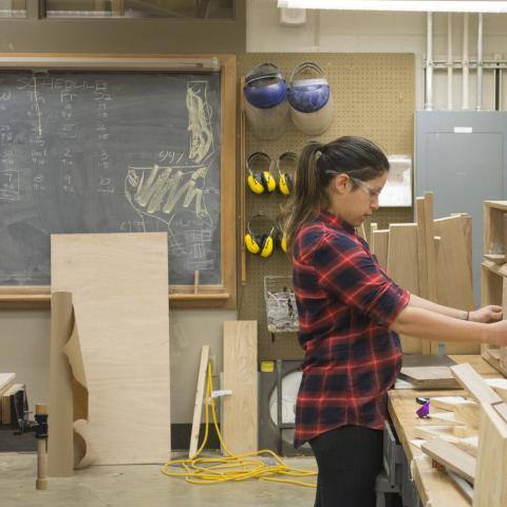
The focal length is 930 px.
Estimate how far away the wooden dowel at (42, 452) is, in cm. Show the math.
Endpoints: (41, 404), (41, 490)
Actual span ≈ 37.8 cm
Apparent span = 490 - 404 = 86 px
Distance from the camera = focal length * actual span / apparent span = 930 * 37.8 / 86 = 408.8 cm
